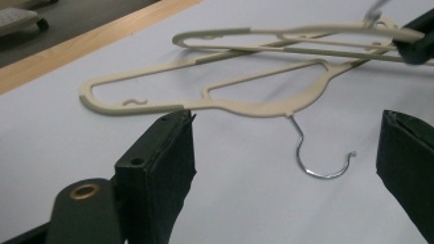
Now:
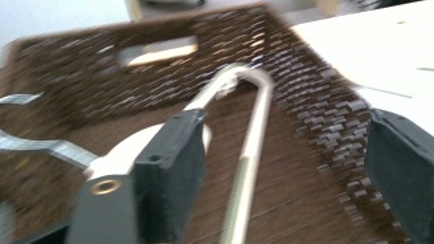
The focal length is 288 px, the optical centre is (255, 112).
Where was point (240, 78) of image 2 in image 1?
out of view
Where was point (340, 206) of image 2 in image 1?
out of view
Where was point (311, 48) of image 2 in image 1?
out of view
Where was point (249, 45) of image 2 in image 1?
out of view
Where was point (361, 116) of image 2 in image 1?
out of view
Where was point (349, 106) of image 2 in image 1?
out of view
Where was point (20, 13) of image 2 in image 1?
out of view
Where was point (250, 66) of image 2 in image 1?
out of view
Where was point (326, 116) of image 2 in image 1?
out of view
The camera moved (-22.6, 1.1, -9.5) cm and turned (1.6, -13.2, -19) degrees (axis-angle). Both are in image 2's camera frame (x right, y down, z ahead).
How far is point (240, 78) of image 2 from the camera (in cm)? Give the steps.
In image 1: out of view, so can't triangulate
Depth by eye ≈ 38.9 cm
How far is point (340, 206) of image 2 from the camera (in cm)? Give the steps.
In image 1: out of view, so can't triangulate
Depth by eye ≈ 28.3 cm
